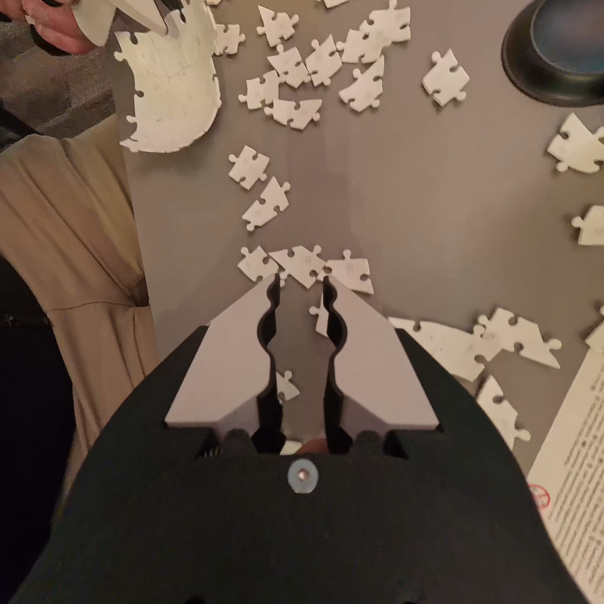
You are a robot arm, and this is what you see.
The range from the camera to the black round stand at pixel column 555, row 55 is 159mm.
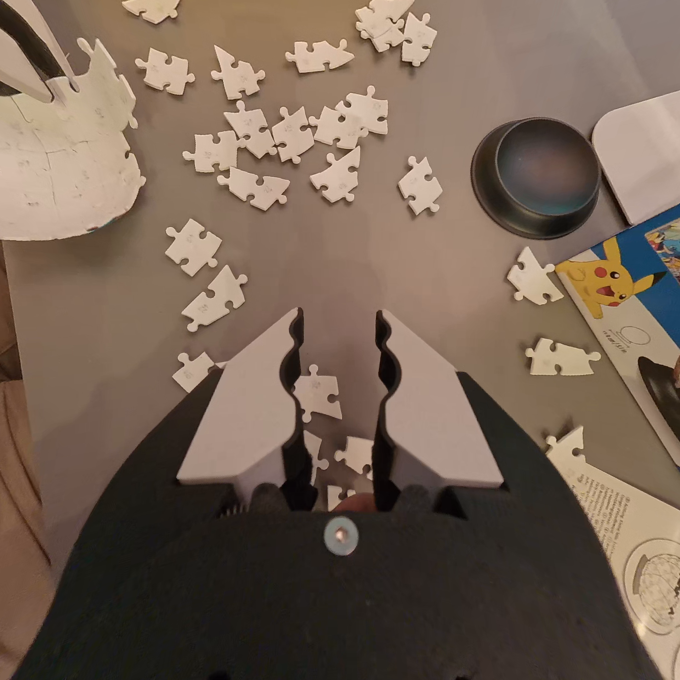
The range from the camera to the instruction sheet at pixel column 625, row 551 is 170mm.
